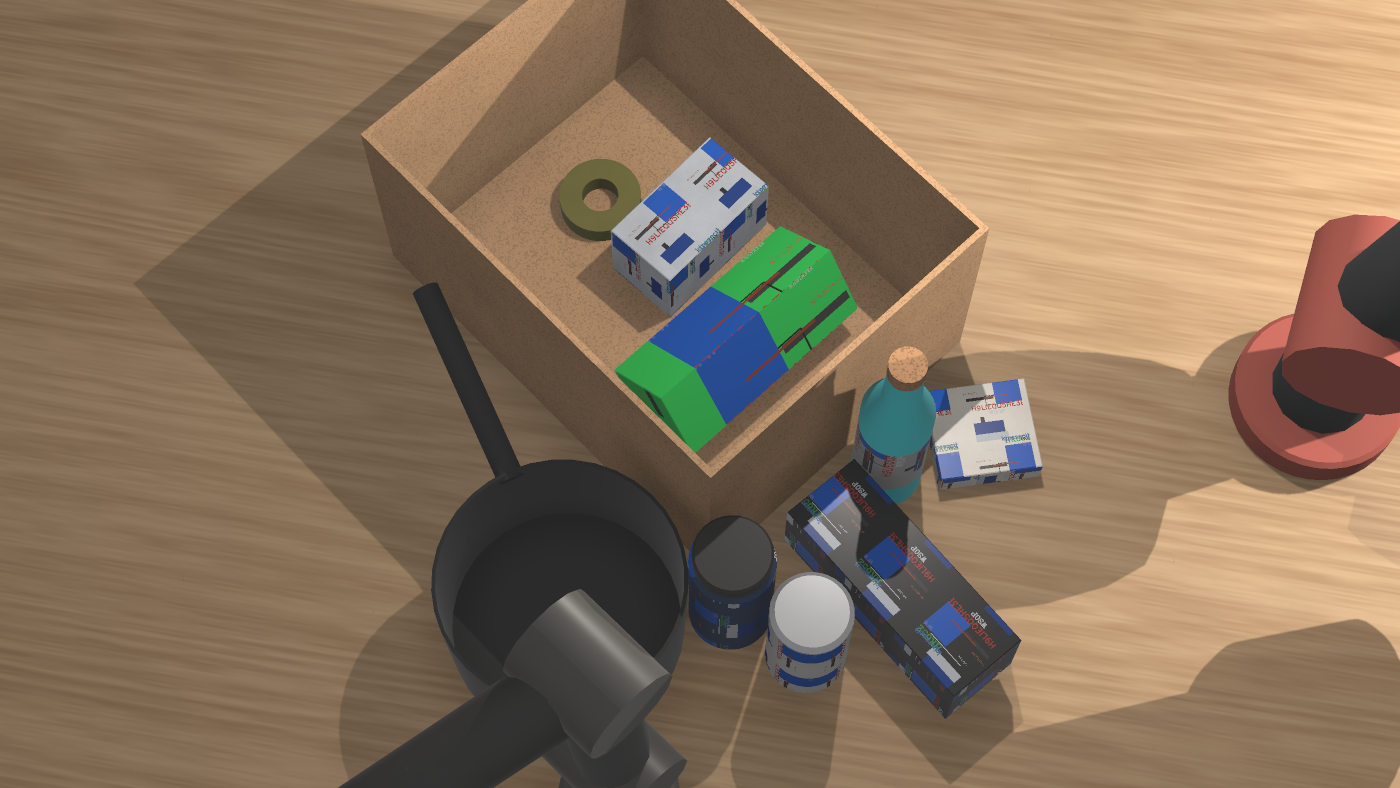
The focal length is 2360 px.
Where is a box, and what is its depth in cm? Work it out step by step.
Location: (901, 588)
Edges: (814, 491), (987, 683)
Size in the image = √((987 - 814)² + (683 - 491)²) = 258 px
Real size ≈ 20.7 cm
Distance from the camera = focal length × real size / size in the image = 2360 × 20.7 / 258 = 189.3 cm
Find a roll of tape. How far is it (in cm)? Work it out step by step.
Location: (589, 182)
Edges: (571, 228), (622, 164)
Size in the image = √((622 - 571)² + (228 - 164)²) = 82 px
Real size ≈ 7.5 cm
Distance from the camera = focal length × real size / size in the image = 2360 × 7.5 / 82 = 215.9 cm
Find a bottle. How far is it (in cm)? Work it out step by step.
Location: (896, 425)
Edges: (859, 414), (931, 432)
Size in the image = √((931 - 859)² + (432 - 414)²) = 74 px
Real size ≈ 5.8 cm
Distance from the camera = focal length × real size / size in the image = 2360 × 5.8 / 74 = 185.0 cm
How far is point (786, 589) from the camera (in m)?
1.821
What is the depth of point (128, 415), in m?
2.007
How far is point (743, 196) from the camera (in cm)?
200.1
